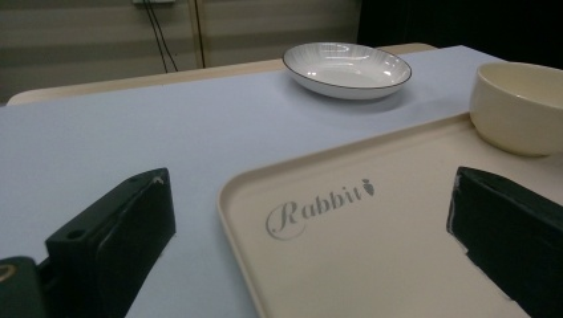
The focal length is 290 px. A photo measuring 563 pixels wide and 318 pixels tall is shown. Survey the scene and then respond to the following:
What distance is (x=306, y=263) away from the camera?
0.621 feet

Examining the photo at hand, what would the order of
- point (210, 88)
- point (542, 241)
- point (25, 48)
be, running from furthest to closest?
point (25, 48)
point (210, 88)
point (542, 241)

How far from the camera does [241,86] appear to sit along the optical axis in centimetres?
40.1

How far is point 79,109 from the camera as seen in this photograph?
341 millimetres

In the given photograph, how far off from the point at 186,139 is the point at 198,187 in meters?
0.07

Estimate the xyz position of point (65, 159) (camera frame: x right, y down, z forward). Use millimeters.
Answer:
(-202, 0, 268)

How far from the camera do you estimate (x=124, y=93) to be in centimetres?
37.5

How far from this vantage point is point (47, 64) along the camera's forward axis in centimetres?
120.3

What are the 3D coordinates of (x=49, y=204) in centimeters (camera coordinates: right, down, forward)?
(-18.2, 3.6, 22.5)

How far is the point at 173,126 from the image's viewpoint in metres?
0.32

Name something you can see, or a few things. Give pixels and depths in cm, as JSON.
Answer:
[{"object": "bowl", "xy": [525, 105], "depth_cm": 25.3}]

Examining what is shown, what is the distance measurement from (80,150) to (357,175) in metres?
0.27

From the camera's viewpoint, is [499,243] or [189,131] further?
[189,131]

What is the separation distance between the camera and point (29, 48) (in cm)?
115.1

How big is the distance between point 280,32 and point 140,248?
1.67m

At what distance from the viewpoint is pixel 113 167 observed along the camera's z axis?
10.29 inches

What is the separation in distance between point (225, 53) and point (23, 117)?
130.1 centimetres

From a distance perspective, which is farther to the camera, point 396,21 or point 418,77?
point 396,21
